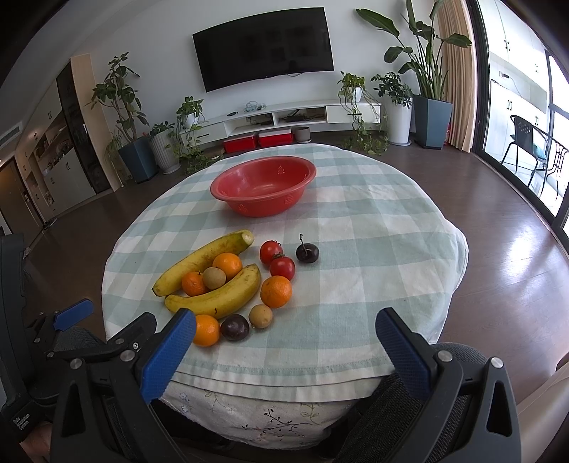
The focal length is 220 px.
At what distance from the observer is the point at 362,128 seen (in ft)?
5.51

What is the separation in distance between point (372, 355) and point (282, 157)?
1.309 ft

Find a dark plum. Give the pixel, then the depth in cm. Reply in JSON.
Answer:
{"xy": [234, 326], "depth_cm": 20.8}

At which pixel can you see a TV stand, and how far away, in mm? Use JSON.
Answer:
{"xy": [284, 114], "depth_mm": 1916}

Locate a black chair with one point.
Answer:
[524, 131]

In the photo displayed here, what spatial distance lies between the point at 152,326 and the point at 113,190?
323.5 centimetres

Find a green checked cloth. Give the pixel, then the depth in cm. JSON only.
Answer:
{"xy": [373, 256], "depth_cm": 27.1}

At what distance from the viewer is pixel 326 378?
169 mm

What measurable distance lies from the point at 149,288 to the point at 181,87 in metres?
2.44

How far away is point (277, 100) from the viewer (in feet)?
6.24

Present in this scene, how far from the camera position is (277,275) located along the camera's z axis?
239mm

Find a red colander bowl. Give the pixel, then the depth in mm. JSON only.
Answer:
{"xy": [262, 185], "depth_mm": 453}

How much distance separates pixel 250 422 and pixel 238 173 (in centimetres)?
42.8

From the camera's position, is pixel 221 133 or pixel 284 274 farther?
pixel 221 133

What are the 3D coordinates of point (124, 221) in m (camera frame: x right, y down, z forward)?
(-1.448, -0.228, 1.569)

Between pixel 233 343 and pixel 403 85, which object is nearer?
pixel 233 343

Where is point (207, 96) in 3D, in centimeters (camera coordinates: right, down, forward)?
(-82.4, -160.1, 181.3)

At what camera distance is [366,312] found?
21.5 centimetres

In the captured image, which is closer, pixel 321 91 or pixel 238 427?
pixel 238 427

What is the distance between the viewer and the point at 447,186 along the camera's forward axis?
48.01 inches

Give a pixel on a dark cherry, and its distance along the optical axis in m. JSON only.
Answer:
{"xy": [307, 252], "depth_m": 0.271}

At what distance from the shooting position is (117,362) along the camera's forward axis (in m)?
0.05

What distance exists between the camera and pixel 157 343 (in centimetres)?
7.1
